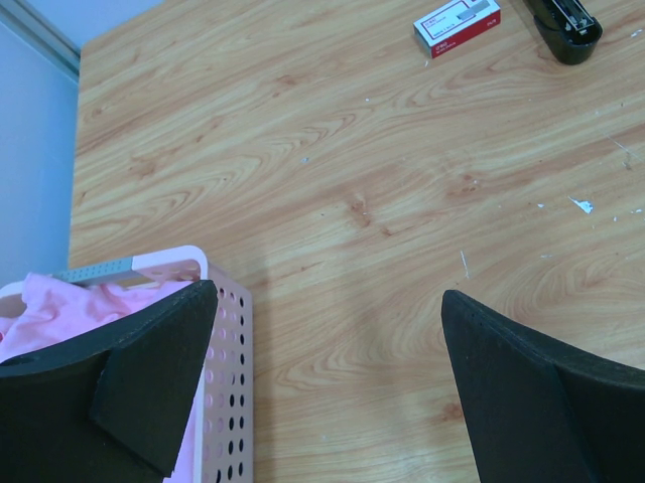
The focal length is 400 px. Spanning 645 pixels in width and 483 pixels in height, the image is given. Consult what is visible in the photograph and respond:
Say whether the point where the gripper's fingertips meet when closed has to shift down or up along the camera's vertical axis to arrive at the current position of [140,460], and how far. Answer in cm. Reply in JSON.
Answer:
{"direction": "down", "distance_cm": 3.4}

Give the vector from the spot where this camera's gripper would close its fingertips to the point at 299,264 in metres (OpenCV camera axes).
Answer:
(-0.024, -0.002, 0.190)

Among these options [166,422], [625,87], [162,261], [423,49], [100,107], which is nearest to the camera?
[166,422]

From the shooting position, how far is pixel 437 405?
0.269 metres

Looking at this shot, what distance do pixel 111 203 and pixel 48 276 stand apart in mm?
160

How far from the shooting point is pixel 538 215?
29.0cm

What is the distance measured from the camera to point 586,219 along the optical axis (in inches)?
10.97

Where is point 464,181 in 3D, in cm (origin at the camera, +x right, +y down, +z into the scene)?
(11.0, -5.1, 31.8)

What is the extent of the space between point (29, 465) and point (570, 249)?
30.7 centimetres

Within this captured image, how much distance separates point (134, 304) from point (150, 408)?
0.831ft

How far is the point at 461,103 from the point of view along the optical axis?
0.343 metres

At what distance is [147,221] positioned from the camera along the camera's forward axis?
0.413m

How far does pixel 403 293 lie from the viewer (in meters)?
0.302

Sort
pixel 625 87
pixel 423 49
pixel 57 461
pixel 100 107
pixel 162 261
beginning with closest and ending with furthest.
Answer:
pixel 57 461 < pixel 162 261 < pixel 625 87 < pixel 423 49 < pixel 100 107

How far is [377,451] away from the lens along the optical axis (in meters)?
0.270

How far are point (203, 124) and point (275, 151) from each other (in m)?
0.108

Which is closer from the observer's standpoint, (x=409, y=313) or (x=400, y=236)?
(x=409, y=313)

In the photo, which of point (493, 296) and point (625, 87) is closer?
point (493, 296)

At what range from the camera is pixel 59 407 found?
0.216 feet

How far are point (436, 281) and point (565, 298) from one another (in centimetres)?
8.6

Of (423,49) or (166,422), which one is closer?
(166,422)

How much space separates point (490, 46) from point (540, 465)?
371 millimetres

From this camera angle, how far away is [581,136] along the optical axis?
30.0cm

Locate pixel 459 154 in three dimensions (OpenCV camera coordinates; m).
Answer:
(0.109, -0.076, 0.327)

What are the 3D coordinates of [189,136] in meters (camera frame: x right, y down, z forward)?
(-0.155, -0.121, 0.437)

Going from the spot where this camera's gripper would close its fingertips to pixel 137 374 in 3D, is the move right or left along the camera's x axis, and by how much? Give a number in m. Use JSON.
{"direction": "left", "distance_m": 0.044}

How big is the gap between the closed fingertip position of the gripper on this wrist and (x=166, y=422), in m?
0.068
